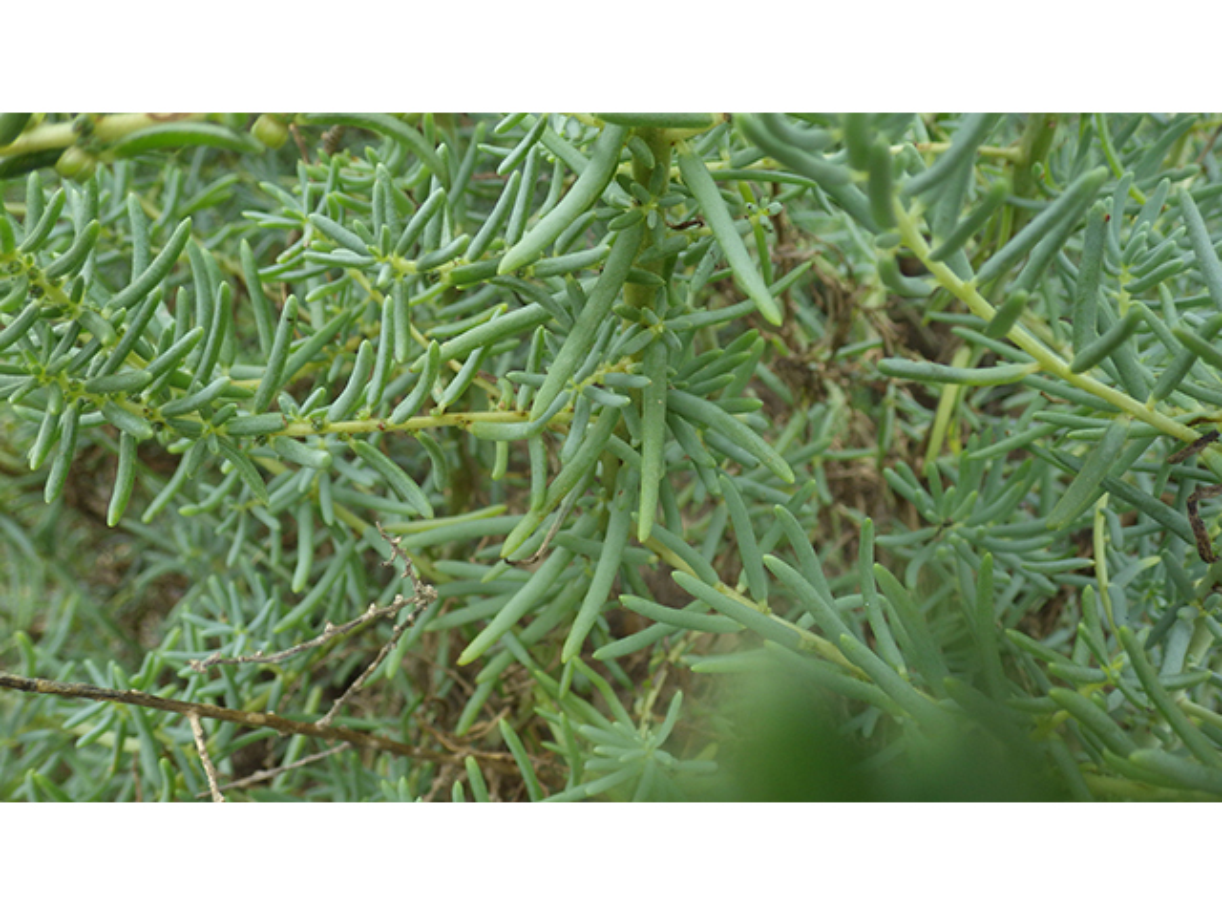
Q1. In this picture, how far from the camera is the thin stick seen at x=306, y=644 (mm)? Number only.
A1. 198

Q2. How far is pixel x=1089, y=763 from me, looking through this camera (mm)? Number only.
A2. 198

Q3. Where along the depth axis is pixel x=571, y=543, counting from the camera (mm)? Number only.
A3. 219

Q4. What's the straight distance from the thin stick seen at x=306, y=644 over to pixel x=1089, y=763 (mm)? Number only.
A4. 132

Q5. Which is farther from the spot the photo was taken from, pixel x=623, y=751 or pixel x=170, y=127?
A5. pixel x=623, y=751

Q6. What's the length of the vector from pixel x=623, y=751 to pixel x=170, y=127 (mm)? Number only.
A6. 135

